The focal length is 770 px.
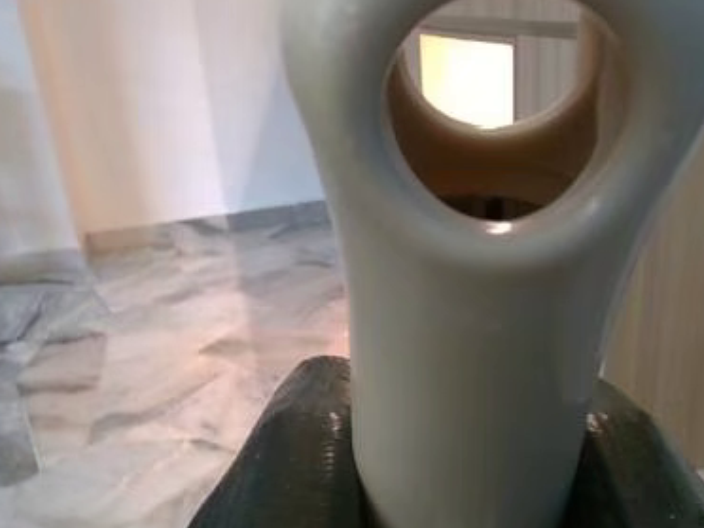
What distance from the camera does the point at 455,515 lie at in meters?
0.064

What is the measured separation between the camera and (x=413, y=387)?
0.195 feet

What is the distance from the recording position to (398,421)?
6.1 cm

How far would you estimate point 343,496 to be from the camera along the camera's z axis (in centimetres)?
6.6

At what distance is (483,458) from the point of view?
0.199 feet

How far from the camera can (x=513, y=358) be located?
0.057 meters

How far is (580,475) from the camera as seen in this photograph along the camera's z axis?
70 millimetres
